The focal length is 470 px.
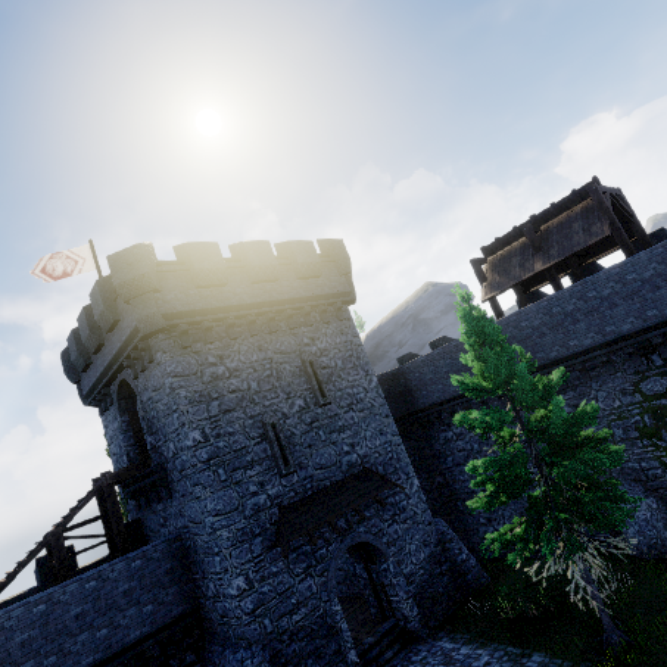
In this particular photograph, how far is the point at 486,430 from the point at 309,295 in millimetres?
10110

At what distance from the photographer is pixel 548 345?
2046 centimetres

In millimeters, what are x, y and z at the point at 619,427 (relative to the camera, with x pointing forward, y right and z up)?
(19444, 11403, -3759)

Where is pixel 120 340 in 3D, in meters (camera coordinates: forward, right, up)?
(18.53, -8.57, -0.28)

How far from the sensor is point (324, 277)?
22.6 m

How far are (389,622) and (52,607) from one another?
40.1 ft

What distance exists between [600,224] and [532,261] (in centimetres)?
302

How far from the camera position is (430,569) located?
66.5 ft

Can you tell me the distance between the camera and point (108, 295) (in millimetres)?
18238

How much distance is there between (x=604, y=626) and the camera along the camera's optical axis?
13579mm

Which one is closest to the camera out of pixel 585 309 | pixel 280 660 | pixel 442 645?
pixel 280 660

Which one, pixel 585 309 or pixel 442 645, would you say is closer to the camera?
pixel 442 645

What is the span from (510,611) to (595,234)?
14.1m

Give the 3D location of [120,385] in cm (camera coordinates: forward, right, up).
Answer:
(2082, -959, -229)

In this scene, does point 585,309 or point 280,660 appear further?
point 585,309

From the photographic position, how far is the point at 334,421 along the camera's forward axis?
2027cm

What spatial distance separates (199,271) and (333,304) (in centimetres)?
706

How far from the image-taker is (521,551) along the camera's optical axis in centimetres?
1297

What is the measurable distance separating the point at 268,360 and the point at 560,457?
1104 centimetres

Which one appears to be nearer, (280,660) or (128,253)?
(280,660)

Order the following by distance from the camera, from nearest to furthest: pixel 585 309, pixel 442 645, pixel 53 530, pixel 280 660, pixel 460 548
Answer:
pixel 280 660, pixel 53 530, pixel 442 645, pixel 585 309, pixel 460 548

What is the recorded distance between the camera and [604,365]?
19.4 meters

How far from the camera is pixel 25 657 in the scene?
1402 centimetres
